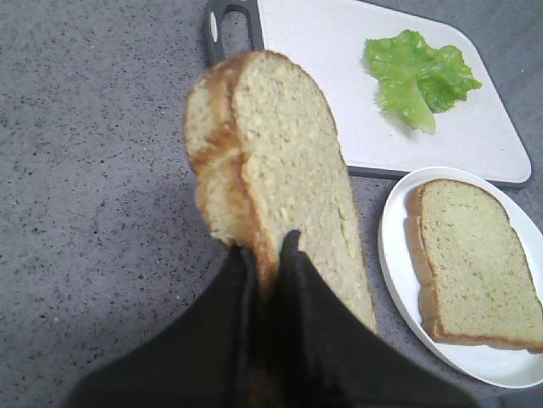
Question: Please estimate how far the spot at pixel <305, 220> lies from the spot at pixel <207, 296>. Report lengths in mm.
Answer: 56

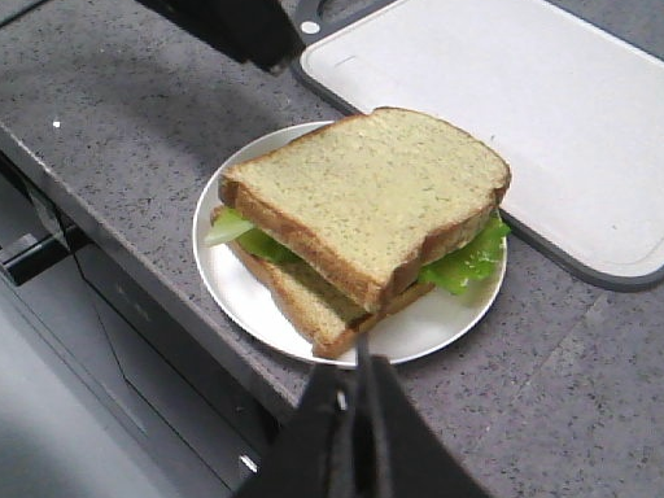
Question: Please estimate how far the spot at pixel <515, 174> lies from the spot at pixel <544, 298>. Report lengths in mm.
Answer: 97

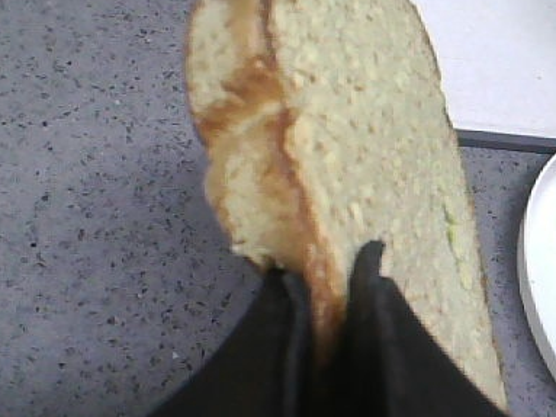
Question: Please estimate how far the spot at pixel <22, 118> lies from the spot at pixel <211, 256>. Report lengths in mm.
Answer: 95

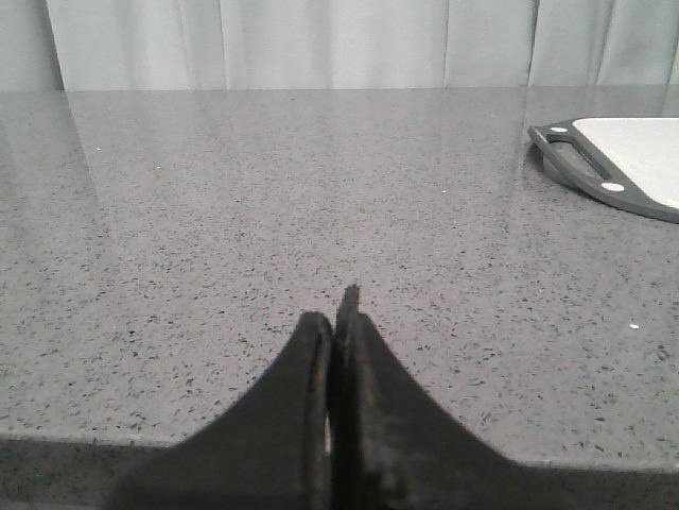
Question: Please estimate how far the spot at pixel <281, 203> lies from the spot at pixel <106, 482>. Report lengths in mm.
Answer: 231

